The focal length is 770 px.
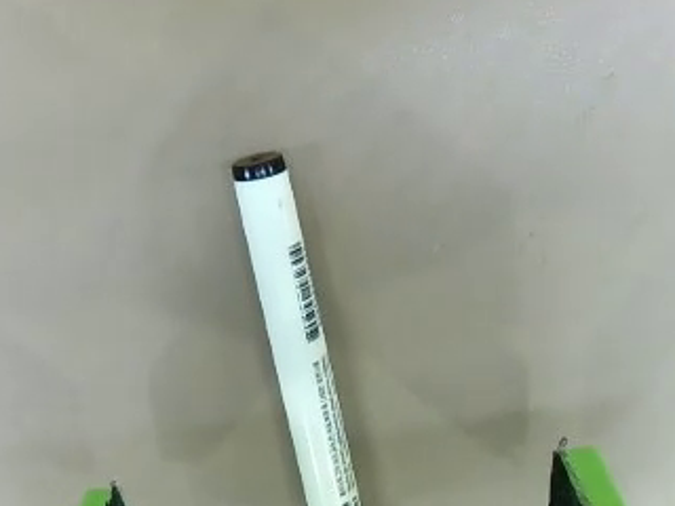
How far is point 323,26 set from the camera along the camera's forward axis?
0.432ft

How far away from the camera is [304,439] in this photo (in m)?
0.152

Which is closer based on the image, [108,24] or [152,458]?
[108,24]

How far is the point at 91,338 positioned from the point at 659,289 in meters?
0.117

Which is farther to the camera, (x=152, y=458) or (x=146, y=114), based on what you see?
(x=152, y=458)

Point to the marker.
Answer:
(304, 391)

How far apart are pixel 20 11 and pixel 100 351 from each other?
0.070 m

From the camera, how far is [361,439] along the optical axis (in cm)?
15.9

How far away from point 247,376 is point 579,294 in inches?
2.72

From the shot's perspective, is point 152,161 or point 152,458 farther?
point 152,458

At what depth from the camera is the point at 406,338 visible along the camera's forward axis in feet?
0.494

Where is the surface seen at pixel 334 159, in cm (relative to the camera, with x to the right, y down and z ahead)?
(-0.1, -1.7, 13.9)

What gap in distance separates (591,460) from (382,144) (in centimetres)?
6.8

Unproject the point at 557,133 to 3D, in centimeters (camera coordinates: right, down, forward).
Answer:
(4.1, -2.2, 13.8)

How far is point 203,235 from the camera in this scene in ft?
0.471

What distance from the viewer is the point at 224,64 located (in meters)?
0.133

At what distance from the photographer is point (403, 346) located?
15.1cm

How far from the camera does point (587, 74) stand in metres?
0.135
